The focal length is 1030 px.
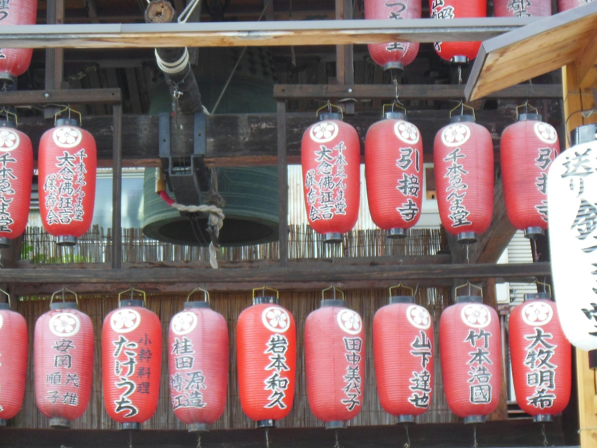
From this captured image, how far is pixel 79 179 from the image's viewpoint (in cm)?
817

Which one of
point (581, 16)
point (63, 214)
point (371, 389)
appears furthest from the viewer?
point (371, 389)

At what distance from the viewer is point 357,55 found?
1141cm

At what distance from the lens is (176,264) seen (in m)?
11.1

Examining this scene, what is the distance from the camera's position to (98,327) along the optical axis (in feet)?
36.1

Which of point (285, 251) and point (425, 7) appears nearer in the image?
point (285, 251)

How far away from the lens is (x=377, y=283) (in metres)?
10.8

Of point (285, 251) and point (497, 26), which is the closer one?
point (497, 26)

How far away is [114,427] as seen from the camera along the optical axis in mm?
10344

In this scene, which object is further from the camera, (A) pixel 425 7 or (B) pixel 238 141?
(A) pixel 425 7

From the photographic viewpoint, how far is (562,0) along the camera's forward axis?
8879mm

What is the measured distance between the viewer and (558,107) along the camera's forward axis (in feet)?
29.8

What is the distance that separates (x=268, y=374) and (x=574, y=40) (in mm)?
3359

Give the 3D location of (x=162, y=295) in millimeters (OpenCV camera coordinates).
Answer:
(-1435, 757, 10829)

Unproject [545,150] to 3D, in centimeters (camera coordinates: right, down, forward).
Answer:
(193, -58, 813)

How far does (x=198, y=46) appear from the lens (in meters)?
6.90

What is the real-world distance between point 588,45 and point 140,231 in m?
6.32

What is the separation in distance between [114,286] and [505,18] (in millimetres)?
5605

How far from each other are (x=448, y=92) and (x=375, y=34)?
2.37m

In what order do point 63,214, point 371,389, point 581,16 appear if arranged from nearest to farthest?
point 581,16 < point 63,214 < point 371,389

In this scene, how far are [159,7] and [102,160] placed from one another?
1.95 meters

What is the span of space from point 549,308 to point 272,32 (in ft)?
10.9

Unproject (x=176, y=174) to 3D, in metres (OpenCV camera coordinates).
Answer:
(-1.08, -0.44, 9.02)
